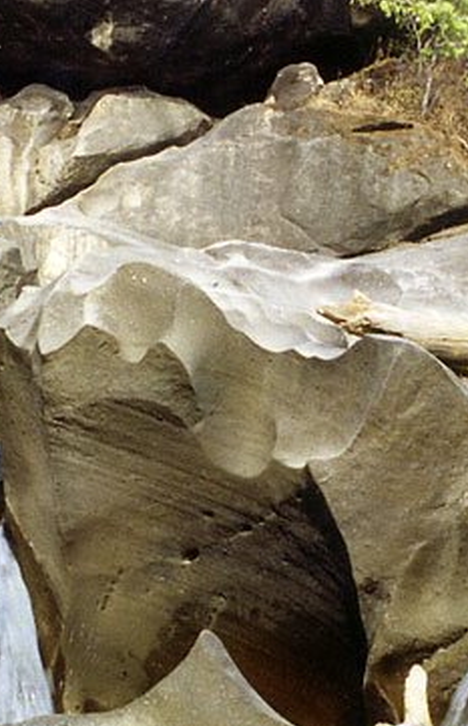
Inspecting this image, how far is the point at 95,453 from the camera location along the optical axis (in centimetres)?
555

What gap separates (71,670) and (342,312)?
220 cm

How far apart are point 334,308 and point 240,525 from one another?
69.0 inches

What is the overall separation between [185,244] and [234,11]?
2.35m

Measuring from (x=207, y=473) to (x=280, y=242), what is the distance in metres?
7.52

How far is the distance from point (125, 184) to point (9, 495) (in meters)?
7.62

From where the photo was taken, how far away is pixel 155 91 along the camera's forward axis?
1415 cm

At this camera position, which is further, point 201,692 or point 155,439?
point 155,439

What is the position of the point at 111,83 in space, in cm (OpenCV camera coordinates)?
(-118, -269, 1410)

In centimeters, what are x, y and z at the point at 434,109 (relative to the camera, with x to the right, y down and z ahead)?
(193, -243, 1406)

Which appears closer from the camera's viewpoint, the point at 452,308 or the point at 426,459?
the point at 426,459

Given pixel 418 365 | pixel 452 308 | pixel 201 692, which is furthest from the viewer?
pixel 452 308

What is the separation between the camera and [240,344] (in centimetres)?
546

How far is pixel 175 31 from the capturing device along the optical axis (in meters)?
13.5

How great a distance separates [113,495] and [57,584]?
515 millimetres

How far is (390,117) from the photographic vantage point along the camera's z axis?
13741 mm

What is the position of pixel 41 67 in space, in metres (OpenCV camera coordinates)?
(-1.86, -2.85, 14.13)

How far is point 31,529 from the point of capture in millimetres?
5951

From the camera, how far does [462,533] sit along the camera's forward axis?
17.2 ft

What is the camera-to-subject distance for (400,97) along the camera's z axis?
14.1m

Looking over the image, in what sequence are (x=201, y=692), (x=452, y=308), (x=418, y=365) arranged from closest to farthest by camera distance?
(x=201, y=692), (x=418, y=365), (x=452, y=308)

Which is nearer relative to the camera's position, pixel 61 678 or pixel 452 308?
pixel 61 678

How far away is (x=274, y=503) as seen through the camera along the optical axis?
5464 mm
